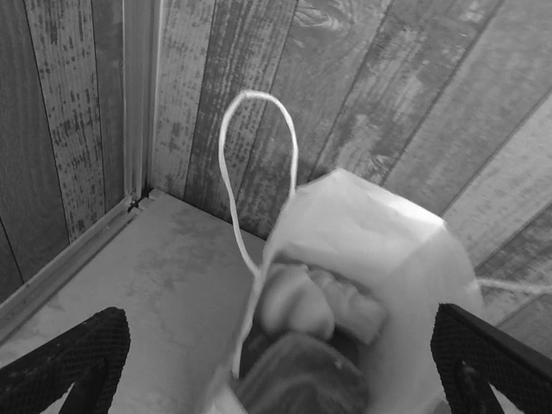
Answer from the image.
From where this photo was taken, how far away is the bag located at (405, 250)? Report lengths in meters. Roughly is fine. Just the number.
0.33
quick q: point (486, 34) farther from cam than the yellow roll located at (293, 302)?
Yes
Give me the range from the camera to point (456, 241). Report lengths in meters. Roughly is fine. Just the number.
0.29
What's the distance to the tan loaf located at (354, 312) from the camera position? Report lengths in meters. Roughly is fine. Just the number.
0.32
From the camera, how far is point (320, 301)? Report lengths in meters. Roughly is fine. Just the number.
0.29
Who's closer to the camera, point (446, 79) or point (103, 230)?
point (446, 79)
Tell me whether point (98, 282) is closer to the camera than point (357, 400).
No
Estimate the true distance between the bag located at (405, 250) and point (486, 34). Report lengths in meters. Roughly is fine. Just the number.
0.23
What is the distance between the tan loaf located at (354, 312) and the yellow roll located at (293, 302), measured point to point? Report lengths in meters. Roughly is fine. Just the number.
0.07
